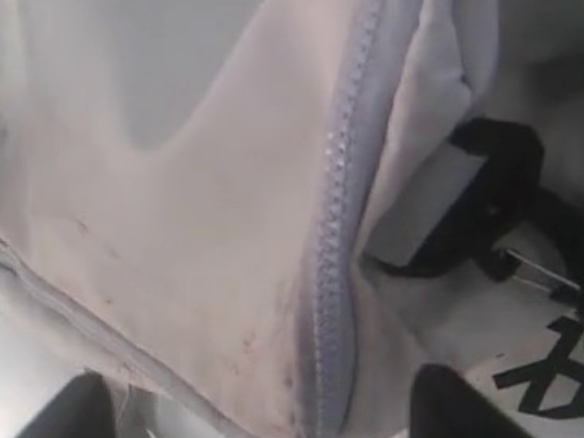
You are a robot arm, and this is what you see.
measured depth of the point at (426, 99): 153 mm
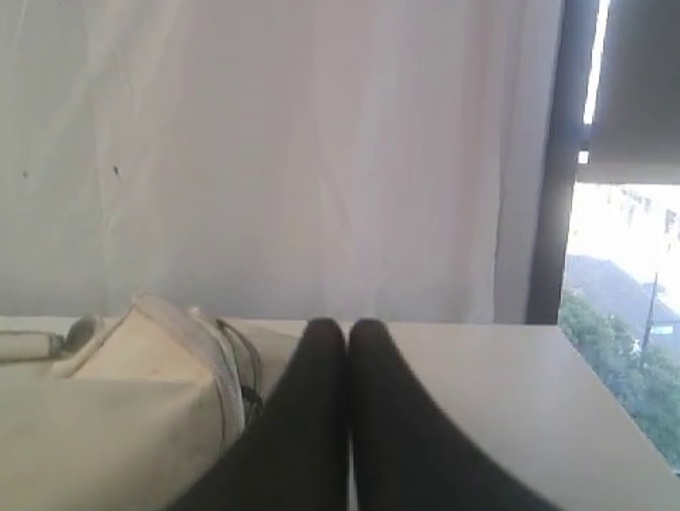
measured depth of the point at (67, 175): 718 mm
